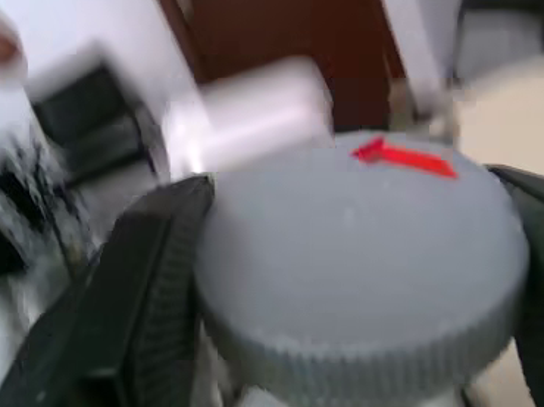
The round grey lid at pixel 359,266 lies at a distance from the point at 385,171 of about 21 millimetres.
The point at 365,262 lies at a distance from the point at 510,307 of about 20 millimetres.
The point at 283,184 lies at a distance from the point at 269,257 of about 18 millimetres.
The point at 497,227 lies at a distance from the point at 400,319 of about 21 millimetres.
